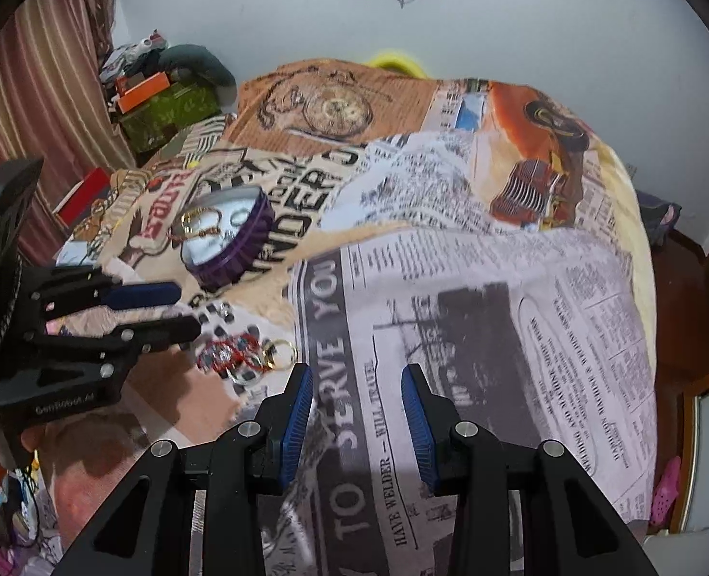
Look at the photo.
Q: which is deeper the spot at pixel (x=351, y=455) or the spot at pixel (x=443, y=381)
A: The spot at pixel (x=443, y=381).
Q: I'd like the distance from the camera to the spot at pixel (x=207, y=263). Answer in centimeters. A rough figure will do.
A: 22 centimetres.
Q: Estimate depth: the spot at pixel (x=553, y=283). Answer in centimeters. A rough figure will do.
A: 20 centimetres.
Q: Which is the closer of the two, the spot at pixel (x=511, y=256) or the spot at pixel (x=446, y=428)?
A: The spot at pixel (x=446, y=428).
